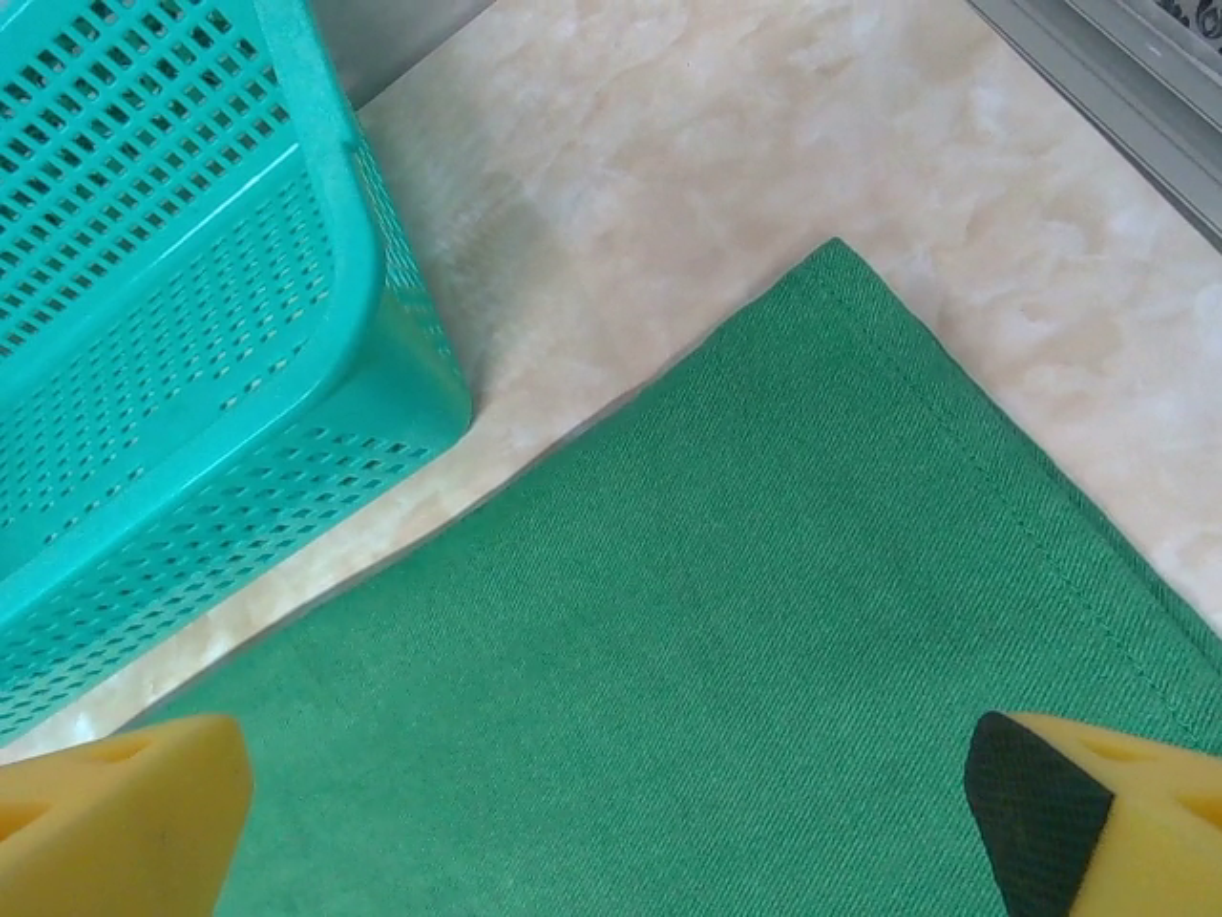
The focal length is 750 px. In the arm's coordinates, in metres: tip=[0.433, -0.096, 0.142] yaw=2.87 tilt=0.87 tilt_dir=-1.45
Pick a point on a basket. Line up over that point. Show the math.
Basket: at (172, 289)
Where the gripper would land: (811, 736)
Gap right in the image ≈ -0.297 m
Gap up in the image ≈ 0.214 m
Image right, in the arm's axes = (cos(yaw), sin(yaw)) = (cos(2.87), sin(2.87)) = (-0.963, 0.268)
Image up, in the arm's axes = (-sin(yaw), cos(yaw)) = (-0.268, -0.963)
Move = gap right × image right + gap up × image up = -0.297 × (-0.963, 0.268) + 0.214 × (-0.268, -0.963) = (0.229, -0.286) m
New position = tip + move = (0.433, -0.096) + (0.229, -0.286) = (0.662, -0.382) m
Length of the move = √(0.229² + (-0.286)²) = 0.366 m
Lined up already (within 0.02 m)? 0.366 ≥ 0.02, so no
